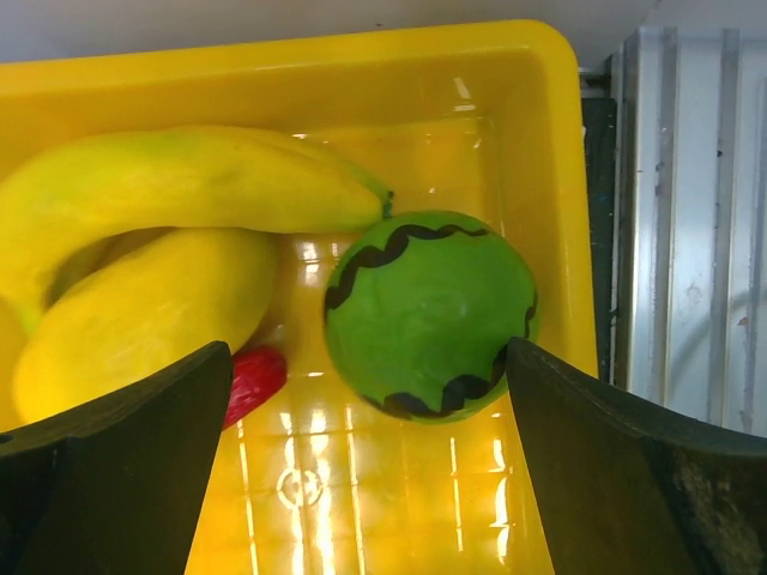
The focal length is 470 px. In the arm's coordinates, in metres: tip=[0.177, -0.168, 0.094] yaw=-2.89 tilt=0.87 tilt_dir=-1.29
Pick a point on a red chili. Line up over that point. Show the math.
Red chili: pixel (261, 365)
Where the gripper would land: (368, 350)
Gap right in the image ≈ -0.048 m
Gap up in the image ≈ -0.011 m
Image right, in the arm's axes = (cos(yaw), sin(yaw)) = (cos(-2.89), sin(-2.89)) = (-0.969, -0.249)
Image up, in the arm's axes = (-sin(yaw), cos(yaw)) = (0.249, -0.969)
Move = gap right × image right + gap up × image up = -0.048 × (-0.969, -0.249) + (-0.011) × (0.249, -0.969) = (0.044, 0.023) m
Goal = tip + move = (0.177, -0.168) + (0.044, 0.023) = (0.221, -0.145) m
Length of the move = √(0.044² + 0.023²) = 0.050 m
Lined up already (within 0.02 m)? 0.050 ≥ 0.02, so no
